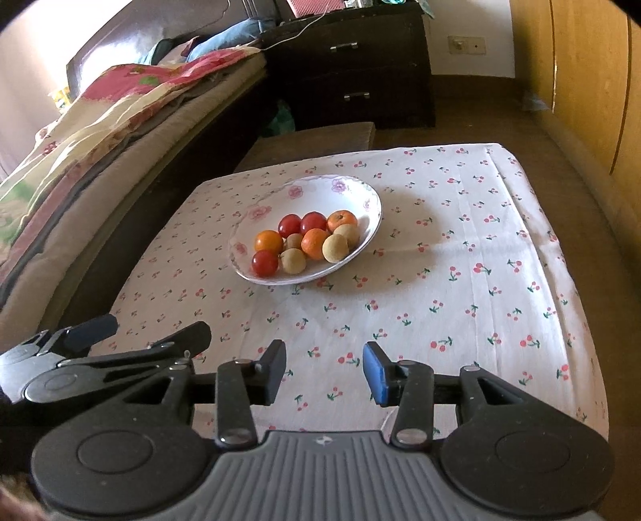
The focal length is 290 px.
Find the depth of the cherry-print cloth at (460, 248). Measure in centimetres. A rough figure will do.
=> around 29cm
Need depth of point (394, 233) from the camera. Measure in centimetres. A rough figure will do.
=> around 33cm
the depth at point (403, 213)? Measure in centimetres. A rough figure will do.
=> around 35cm
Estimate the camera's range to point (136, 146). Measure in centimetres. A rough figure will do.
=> around 45cm
